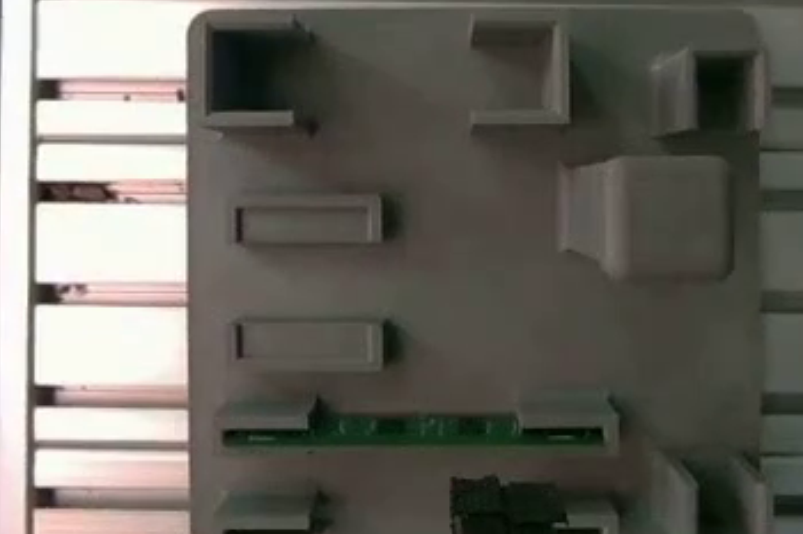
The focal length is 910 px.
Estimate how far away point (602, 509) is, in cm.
32.8
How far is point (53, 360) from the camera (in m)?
0.351
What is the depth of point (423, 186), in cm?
34.3
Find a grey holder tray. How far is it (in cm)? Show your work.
Location: (478, 253)
Edges: (191, 285), (758, 285)
Size in the image = 758 - 191 = 567 px
Physical size ≈ 21.5 cm
Depth = focal length · physical size / size in the image = 910 · 21.5 / 567 = 34.5 cm
